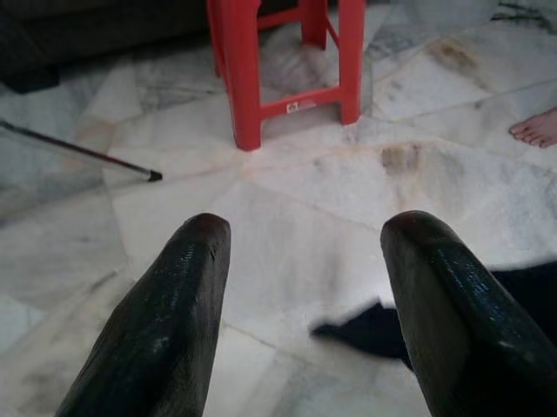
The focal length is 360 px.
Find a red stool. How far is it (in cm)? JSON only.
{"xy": [235, 22], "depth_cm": 63.5}
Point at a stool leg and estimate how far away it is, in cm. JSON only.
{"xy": [351, 54], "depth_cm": 76.9}
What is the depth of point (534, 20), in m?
1.09
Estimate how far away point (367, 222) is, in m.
0.82
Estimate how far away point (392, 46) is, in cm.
106.9
